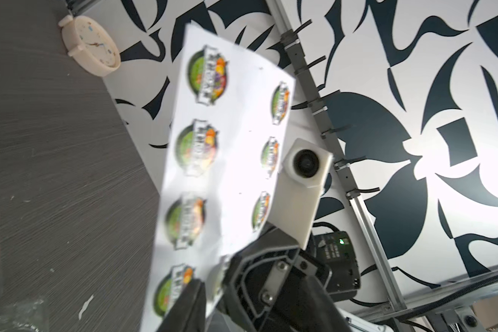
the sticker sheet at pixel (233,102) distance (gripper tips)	7 cm.
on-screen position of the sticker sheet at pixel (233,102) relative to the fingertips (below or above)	Above.
